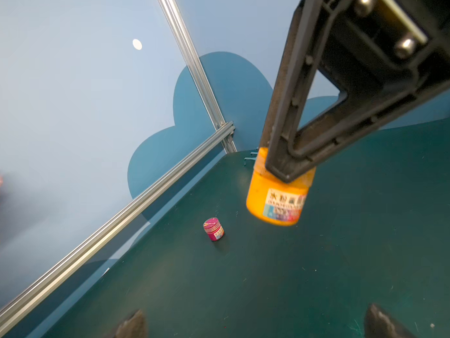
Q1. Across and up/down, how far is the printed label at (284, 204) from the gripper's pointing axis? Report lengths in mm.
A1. 14mm right, then 38mm up.

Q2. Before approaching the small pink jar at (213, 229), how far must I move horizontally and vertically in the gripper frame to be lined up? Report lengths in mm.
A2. 77mm left, then 176mm down.

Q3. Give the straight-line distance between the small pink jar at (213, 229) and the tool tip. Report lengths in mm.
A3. About 345mm.

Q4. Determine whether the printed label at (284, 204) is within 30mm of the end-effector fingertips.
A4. no

